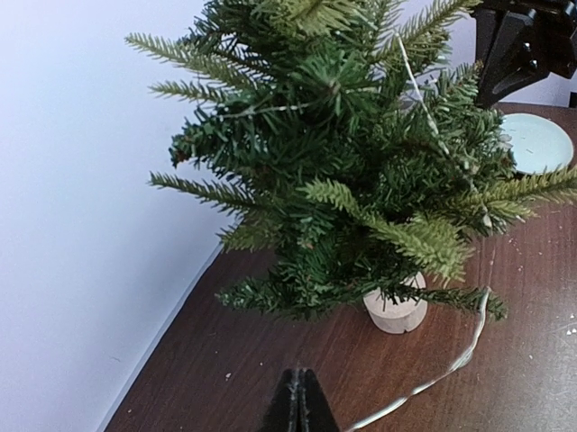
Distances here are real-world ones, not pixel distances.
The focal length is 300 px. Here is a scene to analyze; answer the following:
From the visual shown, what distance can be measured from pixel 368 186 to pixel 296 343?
0.29 m

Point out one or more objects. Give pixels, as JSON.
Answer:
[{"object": "thin light string", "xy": [466, 357]}]

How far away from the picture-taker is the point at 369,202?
173 mm

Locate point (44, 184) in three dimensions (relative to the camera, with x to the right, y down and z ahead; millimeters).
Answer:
(-370, -59, 338)

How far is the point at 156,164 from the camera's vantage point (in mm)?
493

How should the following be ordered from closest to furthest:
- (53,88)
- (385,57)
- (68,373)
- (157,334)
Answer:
(385,57)
(53,88)
(68,373)
(157,334)

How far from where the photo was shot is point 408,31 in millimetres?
135

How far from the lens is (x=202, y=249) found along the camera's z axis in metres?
0.60

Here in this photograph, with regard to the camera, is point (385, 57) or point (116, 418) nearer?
point (385, 57)

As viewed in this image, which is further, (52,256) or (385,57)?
(52,256)

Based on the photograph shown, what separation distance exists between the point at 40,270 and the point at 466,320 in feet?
1.96

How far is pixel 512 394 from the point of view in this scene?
0.24m

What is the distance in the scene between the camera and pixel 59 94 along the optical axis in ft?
1.09

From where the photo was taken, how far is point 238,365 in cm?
40.2

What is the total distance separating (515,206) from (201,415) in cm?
44.3

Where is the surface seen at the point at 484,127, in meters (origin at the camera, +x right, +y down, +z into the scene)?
(0.132, -0.069, 0.177)

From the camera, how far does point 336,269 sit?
0.18 m

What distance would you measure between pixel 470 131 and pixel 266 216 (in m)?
0.15
